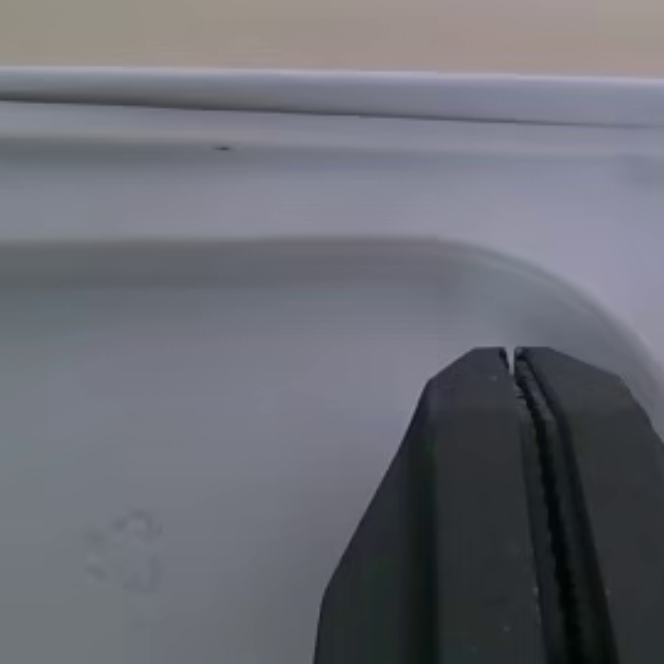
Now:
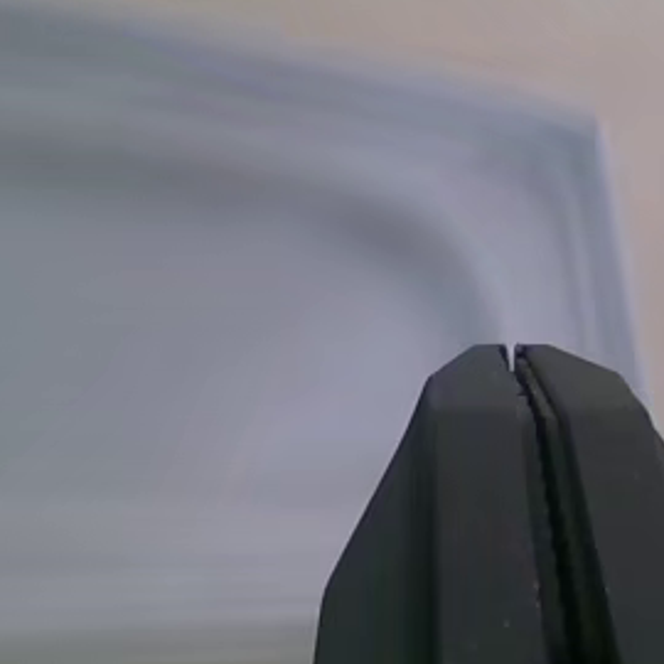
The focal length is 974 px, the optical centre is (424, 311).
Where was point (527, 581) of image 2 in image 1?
on the gripper
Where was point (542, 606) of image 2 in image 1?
on the gripper
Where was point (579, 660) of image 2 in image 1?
on the gripper
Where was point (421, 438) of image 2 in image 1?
on the gripper
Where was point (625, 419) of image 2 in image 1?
on the gripper
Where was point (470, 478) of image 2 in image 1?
on the gripper
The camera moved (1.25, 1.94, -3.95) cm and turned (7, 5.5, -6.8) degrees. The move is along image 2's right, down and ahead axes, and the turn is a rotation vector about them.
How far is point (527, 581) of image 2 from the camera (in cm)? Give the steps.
In image 1: it moves with the camera, so can't triangulate
Depth ~ 6.1 cm
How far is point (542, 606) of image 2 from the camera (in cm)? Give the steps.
In image 1: it moves with the camera, so can't triangulate
Depth ~ 6.1 cm
